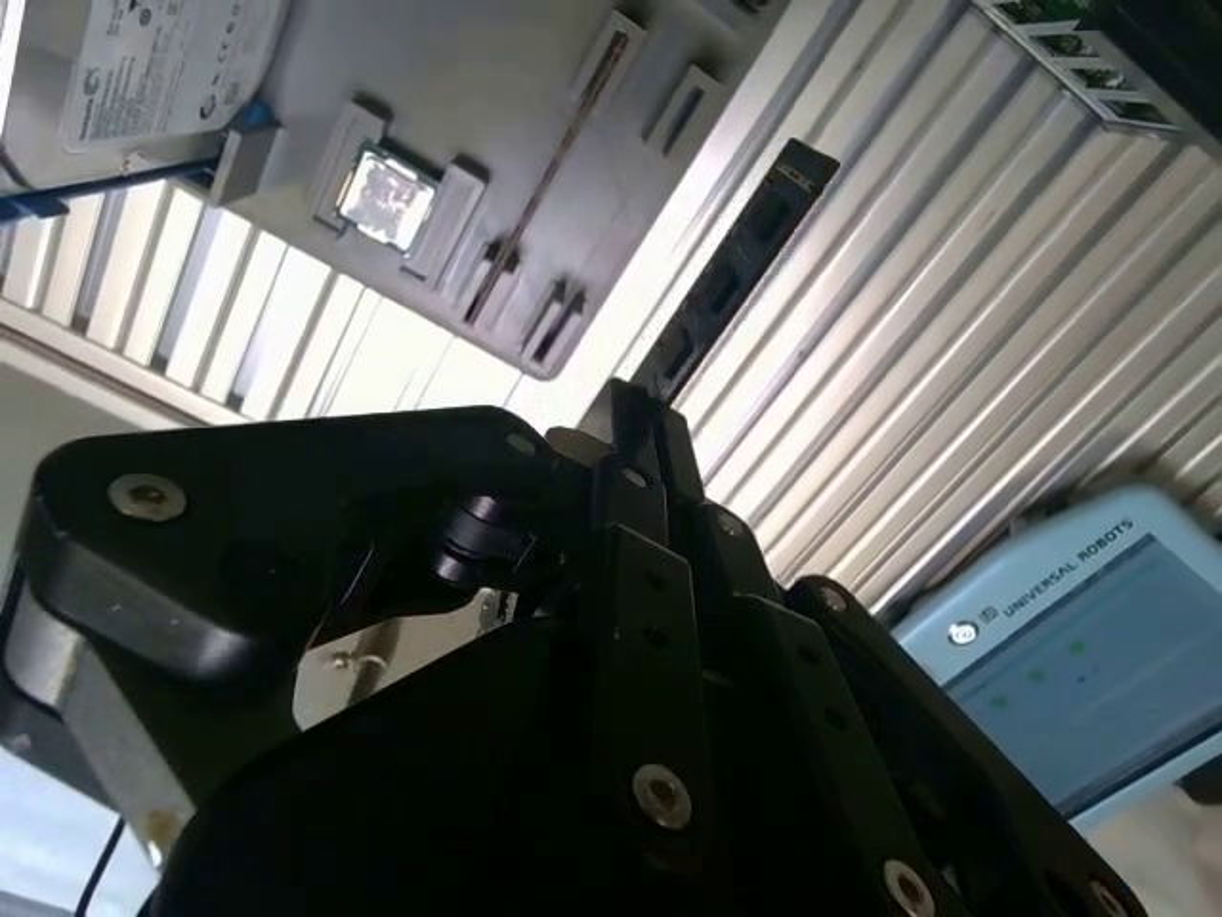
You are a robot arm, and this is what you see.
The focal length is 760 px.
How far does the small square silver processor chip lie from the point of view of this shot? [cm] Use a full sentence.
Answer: The small square silver processor chip is at a depth of 32.5 centimeters.
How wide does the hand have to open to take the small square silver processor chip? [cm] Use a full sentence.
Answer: The small square silver processor chip measures 3.6 centimeters across.
